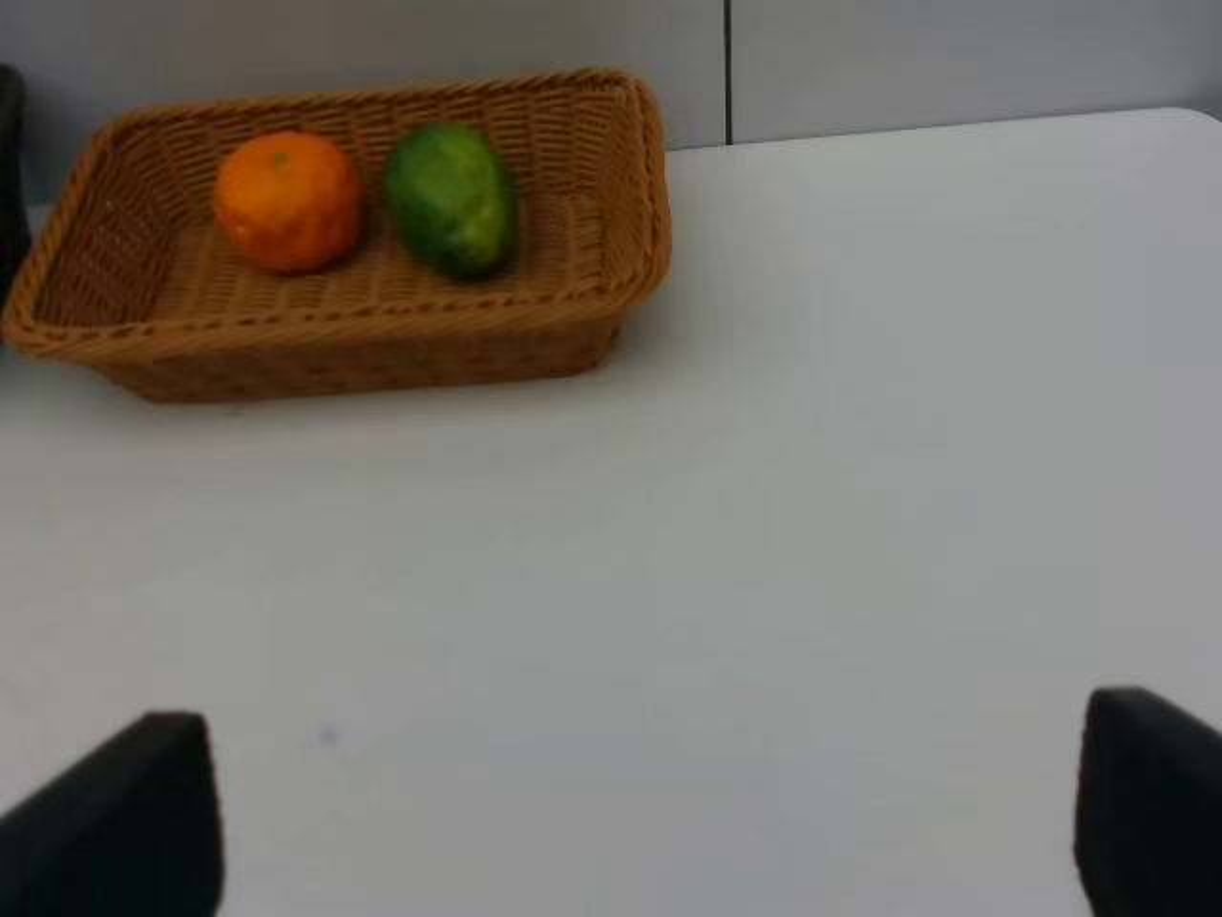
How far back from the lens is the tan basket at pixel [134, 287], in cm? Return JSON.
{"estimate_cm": 58.8}

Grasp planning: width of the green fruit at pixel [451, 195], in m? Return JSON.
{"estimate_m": 0.062}

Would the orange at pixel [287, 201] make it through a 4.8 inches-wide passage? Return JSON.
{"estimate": true}

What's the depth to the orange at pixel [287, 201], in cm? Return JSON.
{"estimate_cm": 56.9}

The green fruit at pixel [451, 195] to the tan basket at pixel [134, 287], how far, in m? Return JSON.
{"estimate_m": 0.172}

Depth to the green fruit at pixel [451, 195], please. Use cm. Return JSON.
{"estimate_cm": 55.6}

